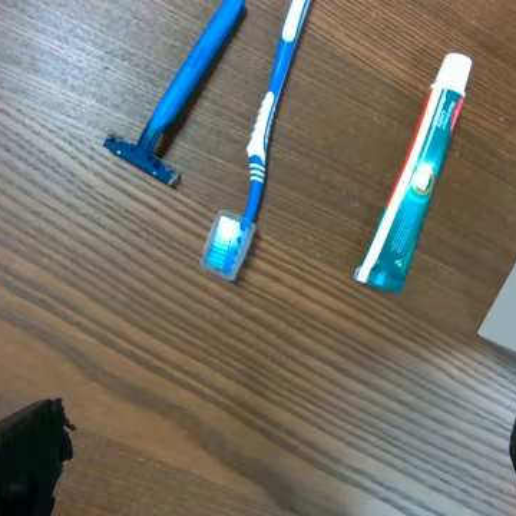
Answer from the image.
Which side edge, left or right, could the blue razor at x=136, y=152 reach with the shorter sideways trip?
left
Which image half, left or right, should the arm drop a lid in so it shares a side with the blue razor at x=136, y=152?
left
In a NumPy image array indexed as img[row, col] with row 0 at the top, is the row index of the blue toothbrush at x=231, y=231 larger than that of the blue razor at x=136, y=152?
yes
